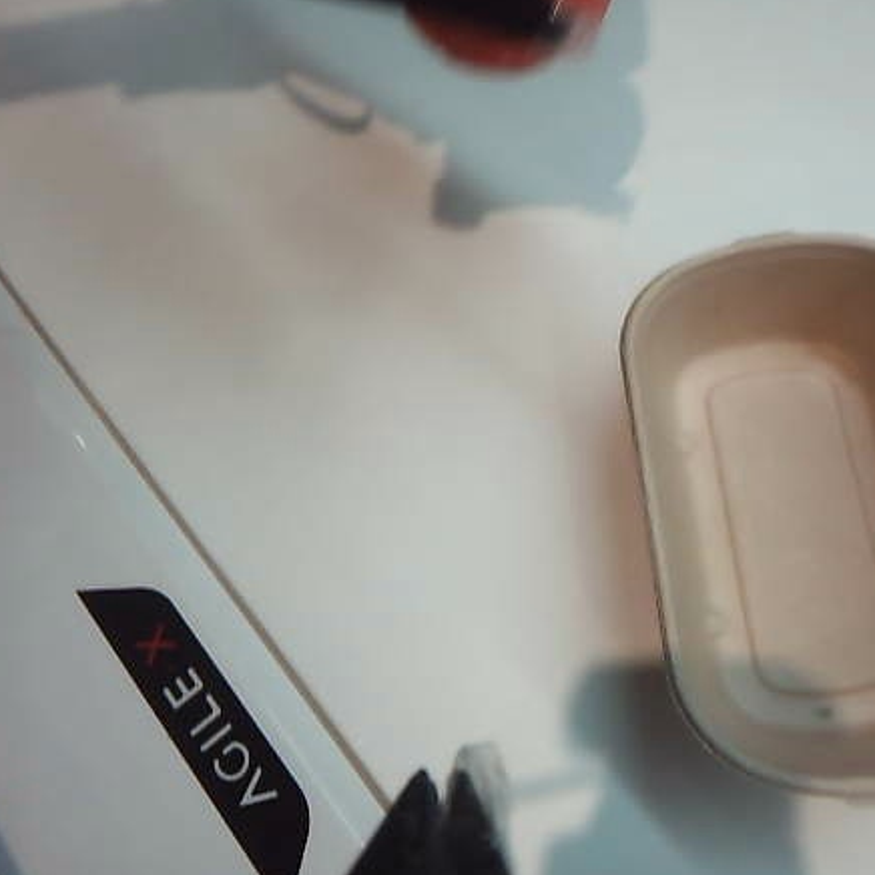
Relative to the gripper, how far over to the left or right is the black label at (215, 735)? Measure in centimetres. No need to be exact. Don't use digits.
left eleven centimetres
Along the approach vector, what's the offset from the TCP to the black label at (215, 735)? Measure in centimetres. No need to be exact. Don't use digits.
seventeen centimetres
